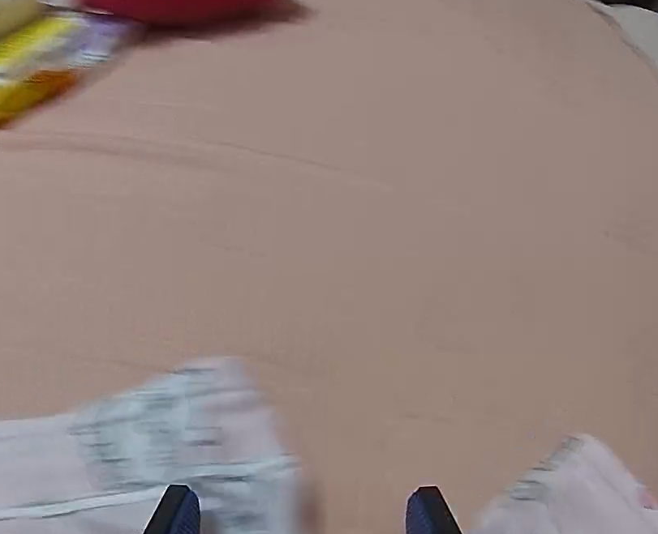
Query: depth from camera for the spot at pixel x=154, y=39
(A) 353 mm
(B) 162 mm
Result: (A)
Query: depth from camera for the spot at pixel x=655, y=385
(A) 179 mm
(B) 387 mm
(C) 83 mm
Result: (A)
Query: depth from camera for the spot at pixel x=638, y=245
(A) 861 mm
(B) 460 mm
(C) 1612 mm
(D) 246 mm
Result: (D)
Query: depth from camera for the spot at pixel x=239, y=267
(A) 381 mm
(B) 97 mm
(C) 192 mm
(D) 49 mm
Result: (C)
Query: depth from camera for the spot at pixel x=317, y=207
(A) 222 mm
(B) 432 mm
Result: (A)
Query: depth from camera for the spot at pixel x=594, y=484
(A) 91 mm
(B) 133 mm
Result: (B)
